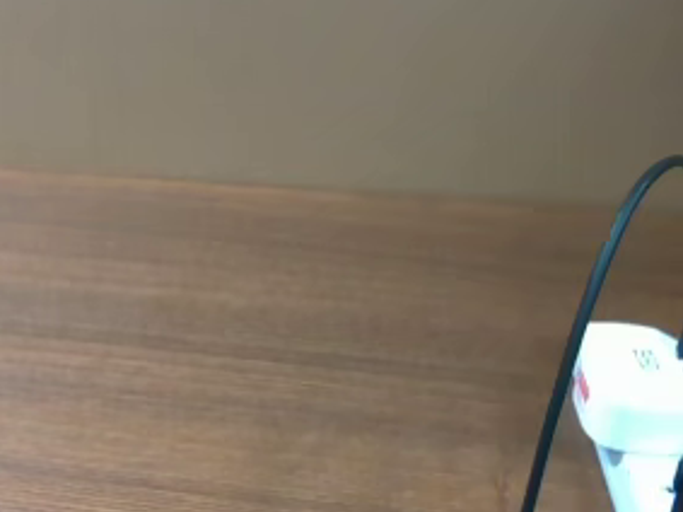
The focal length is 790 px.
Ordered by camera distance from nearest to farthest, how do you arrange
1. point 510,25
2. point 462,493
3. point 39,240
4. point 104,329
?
point 462,493 → point 104,329 → point 39,240 → point 510,25

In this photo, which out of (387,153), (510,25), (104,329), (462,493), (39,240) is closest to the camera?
(462,493)

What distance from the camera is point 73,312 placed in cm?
46.5

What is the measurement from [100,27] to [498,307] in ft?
1.20

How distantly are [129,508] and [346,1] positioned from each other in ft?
1.29

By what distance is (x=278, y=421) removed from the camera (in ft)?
1.29

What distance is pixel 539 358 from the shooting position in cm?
45.7

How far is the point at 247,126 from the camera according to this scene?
0.63 m

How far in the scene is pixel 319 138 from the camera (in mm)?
629

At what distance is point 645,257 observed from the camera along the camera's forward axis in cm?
57.7

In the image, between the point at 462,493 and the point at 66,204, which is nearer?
the point at 462,493

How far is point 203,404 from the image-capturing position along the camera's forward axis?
0.40m

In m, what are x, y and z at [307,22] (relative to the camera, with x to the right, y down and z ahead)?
(-0.026, -0.177, 0.584)

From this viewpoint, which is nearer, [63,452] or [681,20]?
[63,452]

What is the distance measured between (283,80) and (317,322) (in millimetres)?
222

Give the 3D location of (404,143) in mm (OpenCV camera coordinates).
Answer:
(50, -91, 629)

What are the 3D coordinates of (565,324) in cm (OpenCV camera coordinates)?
(13.6, 4.1, 49.1)

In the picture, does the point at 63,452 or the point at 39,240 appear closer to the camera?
the point at 63,452

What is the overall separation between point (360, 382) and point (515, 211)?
26.3cm

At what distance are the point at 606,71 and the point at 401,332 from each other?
27.8 centimetres

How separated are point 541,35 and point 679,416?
33.5cm

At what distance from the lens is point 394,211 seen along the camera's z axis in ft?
2.02

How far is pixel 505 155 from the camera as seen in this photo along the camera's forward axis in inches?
24.87
